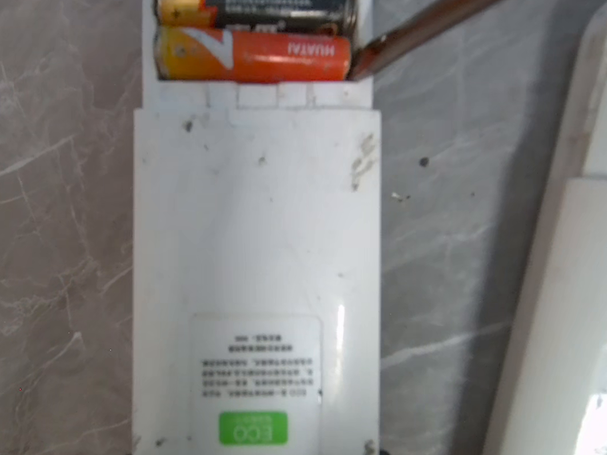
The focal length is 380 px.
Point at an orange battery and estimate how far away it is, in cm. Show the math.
Position in the image: (195, 53)
Opposite edges: (155, 52), (349, 63)
Span in pixels = √((349 − 155)² + (63 − 52)²) = 194 px
True span ≈ 4.2 cm
Depth = focal length × true span / span in pixels = 380 × 4.2 / 194 = 8.2 cm
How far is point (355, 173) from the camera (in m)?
0.081
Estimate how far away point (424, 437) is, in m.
0.104
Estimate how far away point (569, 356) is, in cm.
7.5
